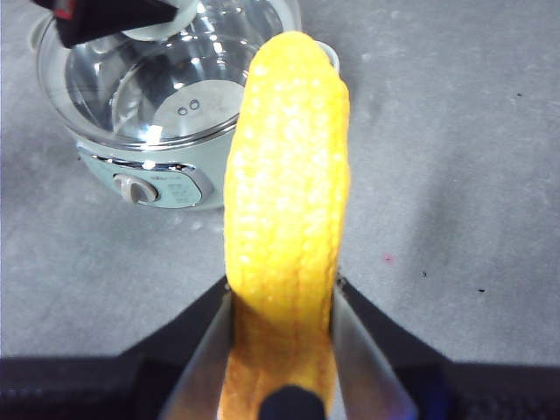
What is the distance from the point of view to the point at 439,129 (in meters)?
0.45

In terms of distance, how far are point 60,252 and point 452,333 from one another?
1.325 ft

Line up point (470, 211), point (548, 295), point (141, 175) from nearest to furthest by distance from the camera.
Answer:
point (141, 175) < point (548, 295) < point (470, 211)

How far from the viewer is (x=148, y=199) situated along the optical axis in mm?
361

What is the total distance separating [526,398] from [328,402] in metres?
0.08

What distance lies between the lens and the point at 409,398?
72mm

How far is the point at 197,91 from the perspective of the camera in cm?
47.4

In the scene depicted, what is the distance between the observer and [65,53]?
0.37m

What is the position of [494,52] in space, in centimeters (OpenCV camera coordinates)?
(25.6, -19.4, 48.9)

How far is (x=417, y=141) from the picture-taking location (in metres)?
0.45

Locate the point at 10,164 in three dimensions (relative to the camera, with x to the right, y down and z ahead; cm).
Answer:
(-33.2, -5.4, 47.6)

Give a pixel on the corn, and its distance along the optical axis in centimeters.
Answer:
(285, 201), 10.7 centimeters

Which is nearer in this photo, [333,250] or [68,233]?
[333,250]

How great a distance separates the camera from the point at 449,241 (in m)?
0.40

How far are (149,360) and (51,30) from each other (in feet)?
1.33

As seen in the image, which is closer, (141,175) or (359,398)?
(359,398)

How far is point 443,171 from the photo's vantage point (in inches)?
16.87

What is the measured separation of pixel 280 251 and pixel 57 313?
1.246 ft
